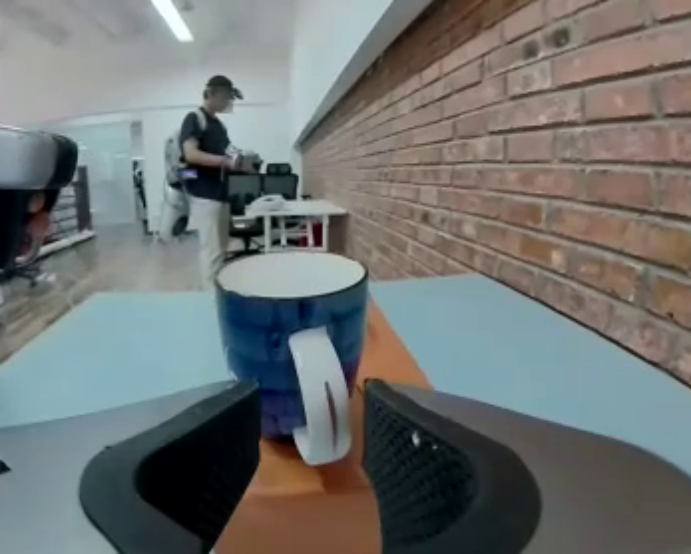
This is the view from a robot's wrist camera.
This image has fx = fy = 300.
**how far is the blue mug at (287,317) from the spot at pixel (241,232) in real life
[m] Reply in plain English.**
The segment joining the spot at pixel (241,232) and the blue mug at (287,317) has a length of 2.93 m.

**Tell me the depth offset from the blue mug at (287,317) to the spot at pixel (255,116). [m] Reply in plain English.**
The difference in camera distance, the spot at pixel (255,116) minus the blue mug at (287,317), is 3.62 m.

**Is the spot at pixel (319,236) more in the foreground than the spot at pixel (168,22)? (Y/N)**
Y.

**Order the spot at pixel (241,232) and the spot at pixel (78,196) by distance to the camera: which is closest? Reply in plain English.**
In this photo, of the spot at pixel (241,232) and the spot at pixel (78,196), the one closer to the camera is the spot at pixel (241,232).

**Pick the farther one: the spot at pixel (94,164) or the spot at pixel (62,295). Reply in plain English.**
As for the spot at pixel (94,164) and the spot at pixel (62,295), the farther away is the spot at pixel (94,164).

